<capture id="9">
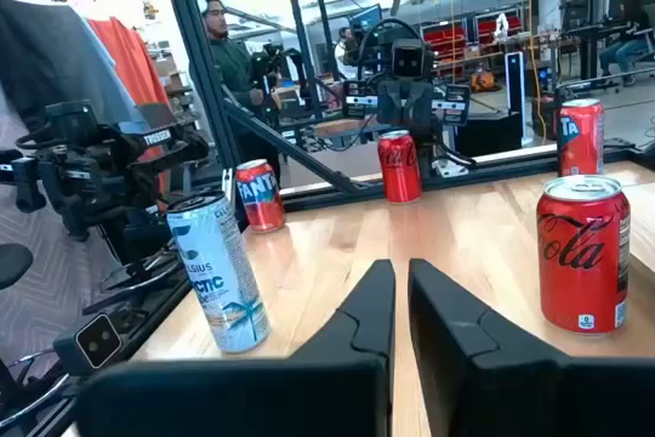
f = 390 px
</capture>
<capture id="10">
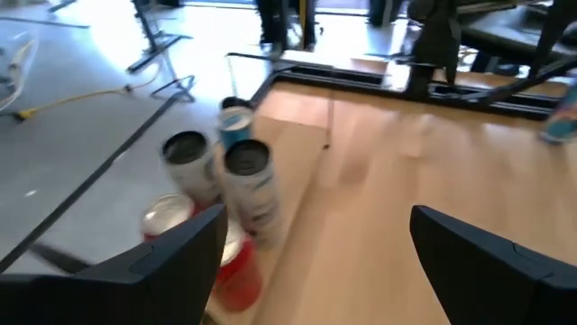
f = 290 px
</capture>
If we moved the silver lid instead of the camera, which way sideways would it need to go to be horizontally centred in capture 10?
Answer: right
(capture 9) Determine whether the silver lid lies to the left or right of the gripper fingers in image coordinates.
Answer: right
